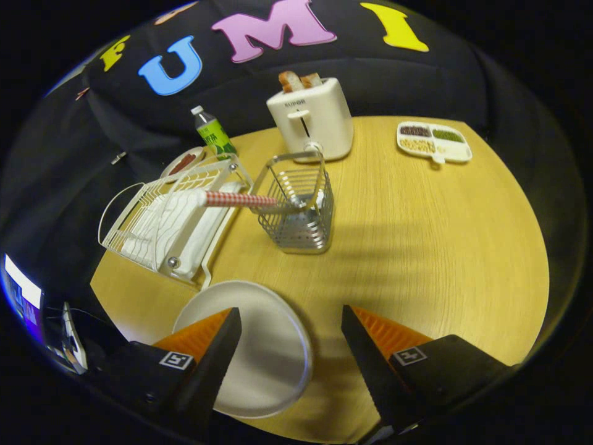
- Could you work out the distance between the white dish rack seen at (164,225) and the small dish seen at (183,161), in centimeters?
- ~37.4cm
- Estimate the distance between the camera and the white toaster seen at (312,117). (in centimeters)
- 28.7cm.
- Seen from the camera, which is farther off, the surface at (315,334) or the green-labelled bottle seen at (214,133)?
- I'd go with the green-labelled bottle seen at (214,133).
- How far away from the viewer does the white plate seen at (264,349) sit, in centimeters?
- Maybe 17.7cm.
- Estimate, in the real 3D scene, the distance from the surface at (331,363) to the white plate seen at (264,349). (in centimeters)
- Estimated: 7.6cm.
